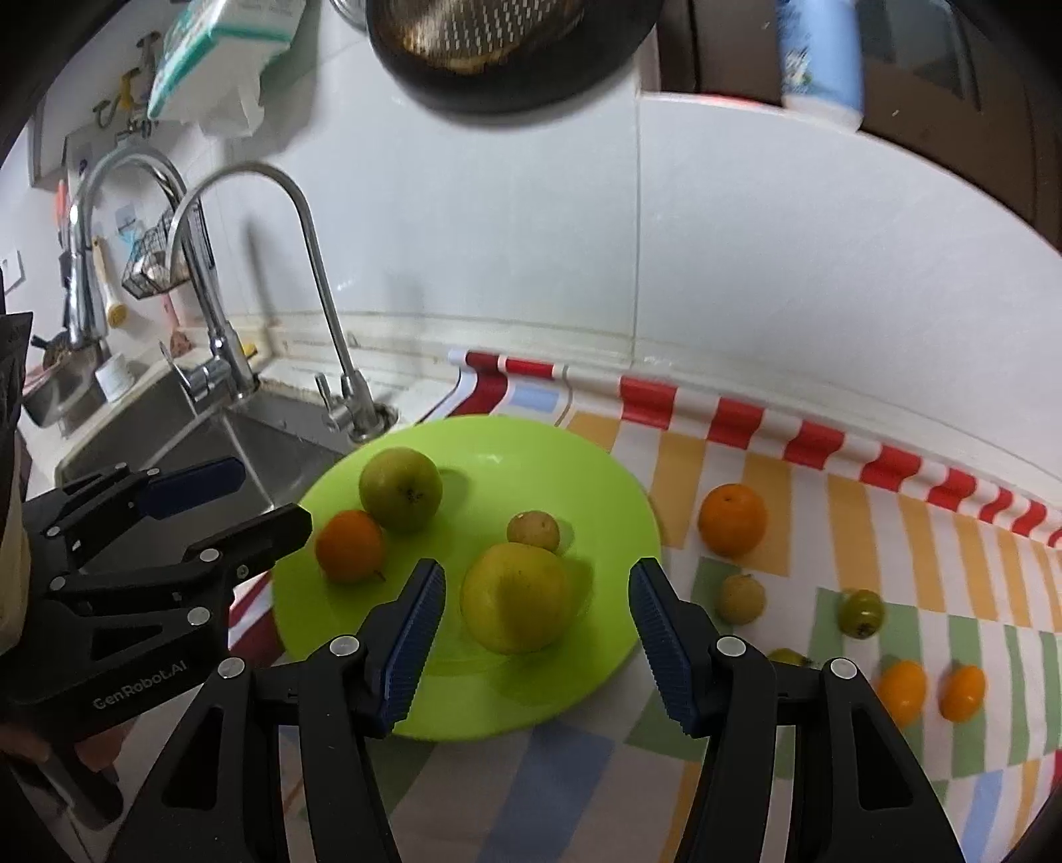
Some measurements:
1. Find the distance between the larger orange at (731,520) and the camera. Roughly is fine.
Estimated at 20 centimeters.
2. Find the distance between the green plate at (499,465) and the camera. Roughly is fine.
Estimated at 27 centimeters.
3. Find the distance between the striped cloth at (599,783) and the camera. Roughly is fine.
Estimated at 13 centimeters.
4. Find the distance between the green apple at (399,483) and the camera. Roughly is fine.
Estimated at 21 centimeters.
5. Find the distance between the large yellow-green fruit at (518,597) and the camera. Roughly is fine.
Estimated at 16 centimeters.
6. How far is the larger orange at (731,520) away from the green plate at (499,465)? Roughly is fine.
I get 15 centimeters.
